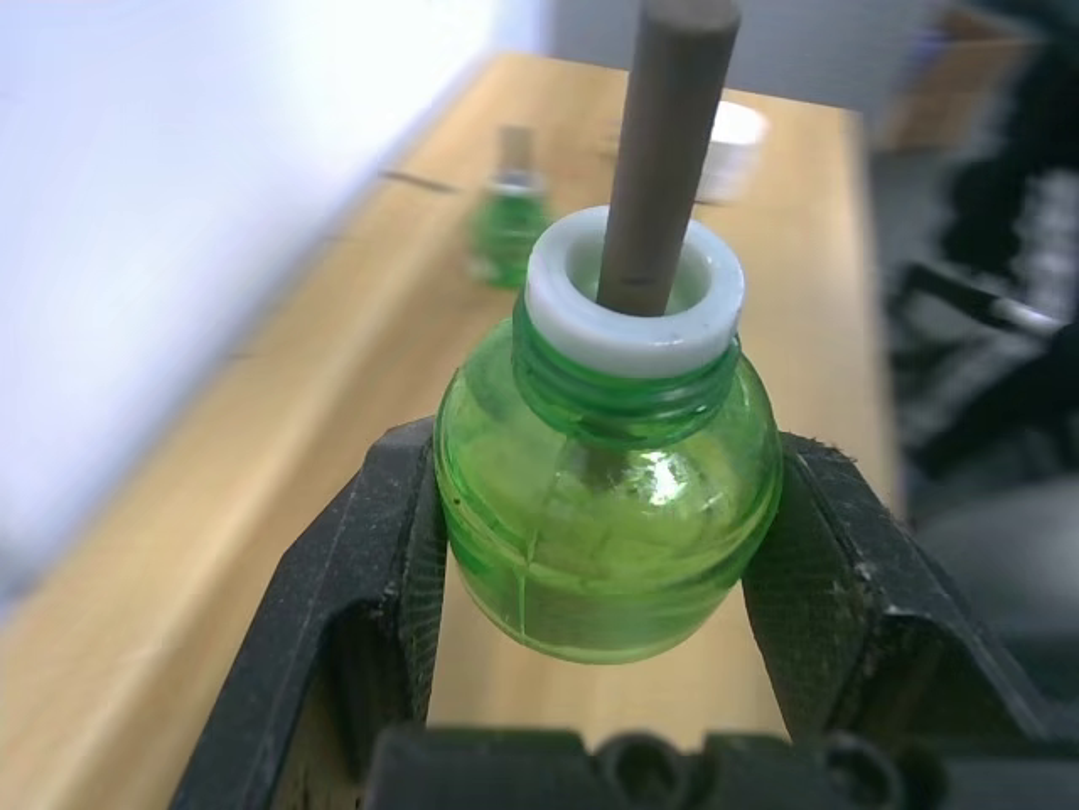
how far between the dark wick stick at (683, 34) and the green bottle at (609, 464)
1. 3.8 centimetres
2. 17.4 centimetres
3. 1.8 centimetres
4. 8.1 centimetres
1.
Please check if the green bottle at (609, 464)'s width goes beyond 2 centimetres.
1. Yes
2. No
1.
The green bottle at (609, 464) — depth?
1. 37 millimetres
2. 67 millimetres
2.
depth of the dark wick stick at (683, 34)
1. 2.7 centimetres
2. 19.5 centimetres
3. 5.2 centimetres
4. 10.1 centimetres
3.
